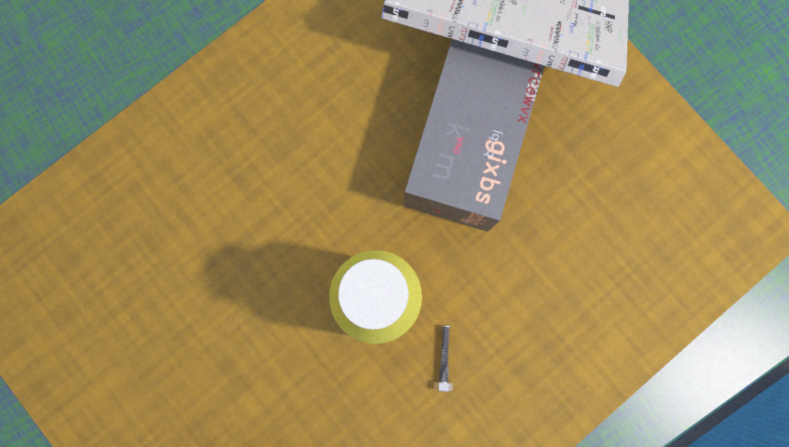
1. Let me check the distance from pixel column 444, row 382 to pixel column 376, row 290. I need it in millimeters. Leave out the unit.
118
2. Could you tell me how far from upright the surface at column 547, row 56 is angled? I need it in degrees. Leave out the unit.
33
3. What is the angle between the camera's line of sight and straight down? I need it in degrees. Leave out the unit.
8
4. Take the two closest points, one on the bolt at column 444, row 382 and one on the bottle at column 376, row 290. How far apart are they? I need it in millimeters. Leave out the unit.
17
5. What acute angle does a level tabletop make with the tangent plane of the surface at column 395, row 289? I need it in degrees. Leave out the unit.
0
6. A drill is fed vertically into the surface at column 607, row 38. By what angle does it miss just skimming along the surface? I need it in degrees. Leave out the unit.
57
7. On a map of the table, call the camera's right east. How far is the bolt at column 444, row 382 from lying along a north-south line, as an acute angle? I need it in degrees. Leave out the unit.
3
